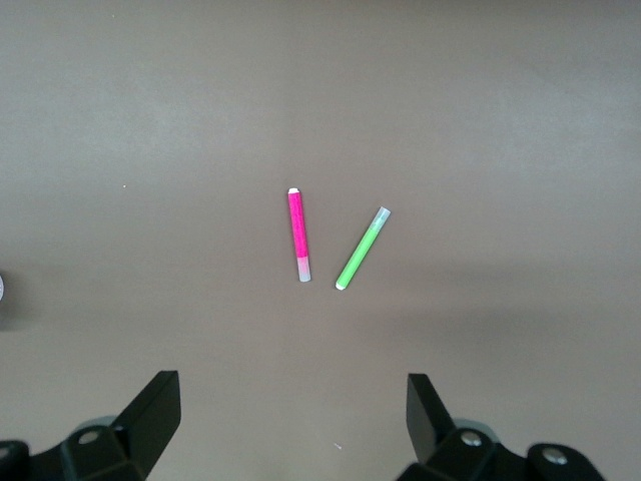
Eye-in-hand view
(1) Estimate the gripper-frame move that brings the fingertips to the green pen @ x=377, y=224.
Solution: right by 9.0 centimetres / up by 3.9 centimetres / forward by 38.5 centimetres
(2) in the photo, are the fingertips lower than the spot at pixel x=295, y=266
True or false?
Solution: true
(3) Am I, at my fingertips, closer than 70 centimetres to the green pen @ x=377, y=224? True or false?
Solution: true
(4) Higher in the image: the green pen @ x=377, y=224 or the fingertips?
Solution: the green pen @ x=377, y=224
